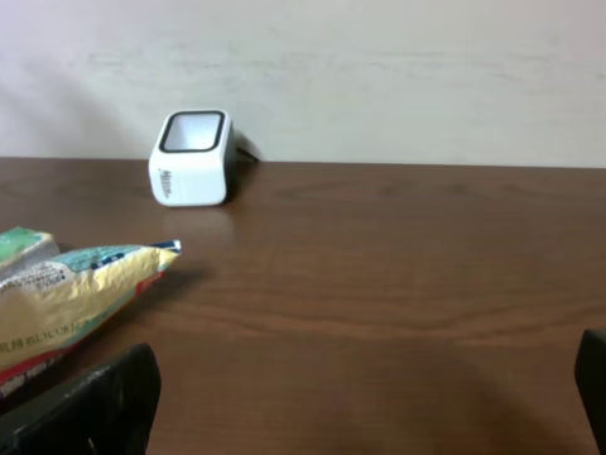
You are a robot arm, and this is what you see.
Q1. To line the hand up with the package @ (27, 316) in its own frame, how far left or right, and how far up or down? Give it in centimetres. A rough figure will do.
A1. 20 cm to the left, 8 cm down.

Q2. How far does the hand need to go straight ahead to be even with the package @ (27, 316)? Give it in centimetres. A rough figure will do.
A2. Approximately 13 cm.

